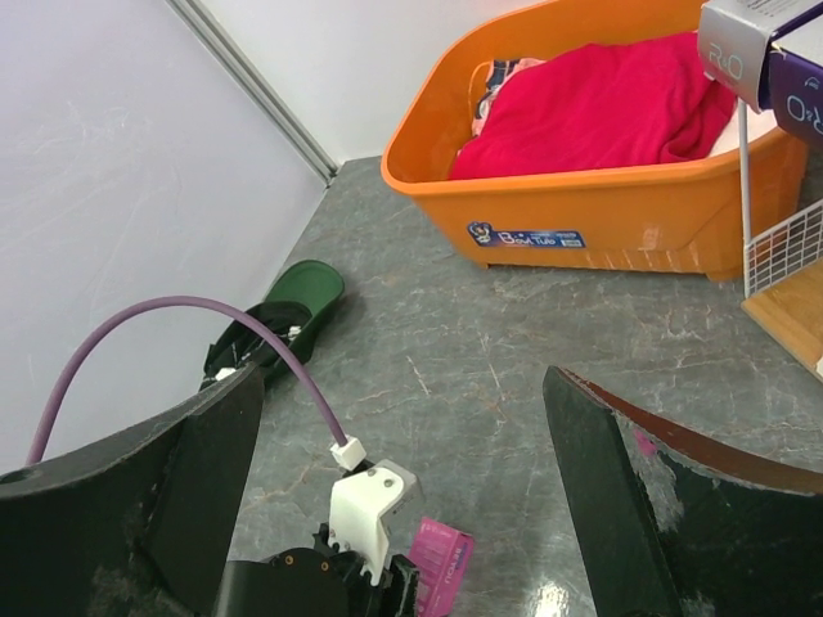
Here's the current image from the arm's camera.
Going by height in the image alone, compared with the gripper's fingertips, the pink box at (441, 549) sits lower.
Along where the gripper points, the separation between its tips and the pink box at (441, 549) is 4 centimetres.
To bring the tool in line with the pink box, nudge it right.
